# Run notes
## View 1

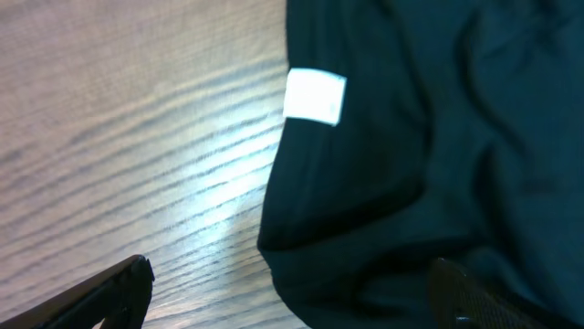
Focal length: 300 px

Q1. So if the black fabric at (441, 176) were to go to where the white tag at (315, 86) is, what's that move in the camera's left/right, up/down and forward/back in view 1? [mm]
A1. Left by 73 millimeters / up by 52 millimeters / forward by 1 millimeter

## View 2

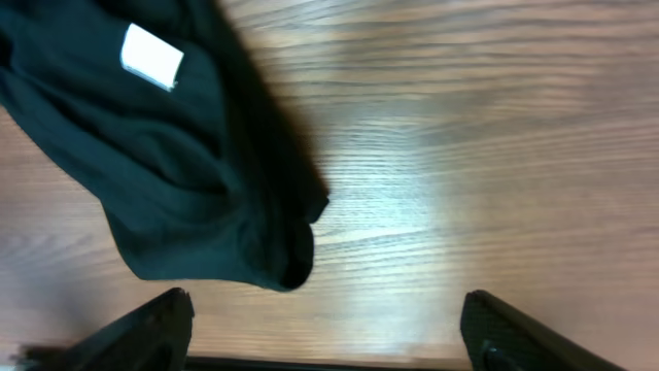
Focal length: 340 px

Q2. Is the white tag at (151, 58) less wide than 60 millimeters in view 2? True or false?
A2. True

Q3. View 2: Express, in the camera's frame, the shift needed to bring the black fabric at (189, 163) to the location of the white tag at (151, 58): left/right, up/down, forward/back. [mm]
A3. Left by 14 millimeters / up by 66 millimeters / back by 24 millimeters

